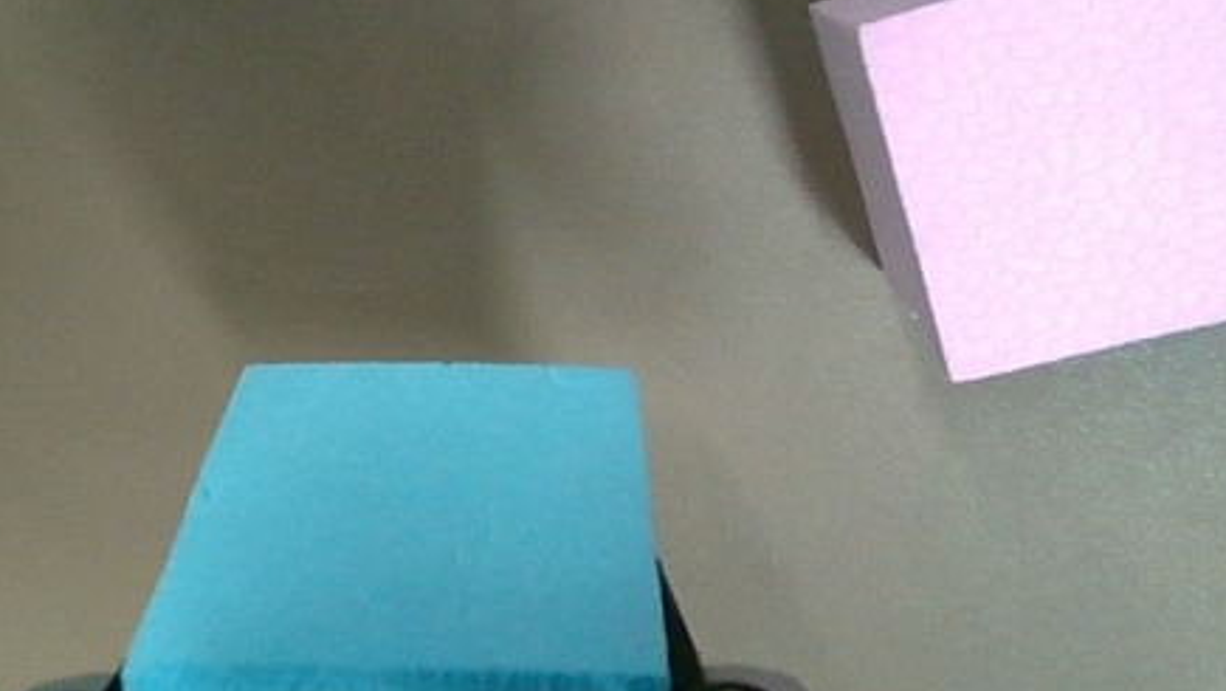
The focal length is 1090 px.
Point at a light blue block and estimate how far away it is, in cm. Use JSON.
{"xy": [395, 669], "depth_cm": 10.9}
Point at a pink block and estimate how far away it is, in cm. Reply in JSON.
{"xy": [1078, 102], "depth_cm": 16.1}
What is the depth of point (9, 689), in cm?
30.2
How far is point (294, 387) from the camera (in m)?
0.159
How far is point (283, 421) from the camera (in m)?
0.150
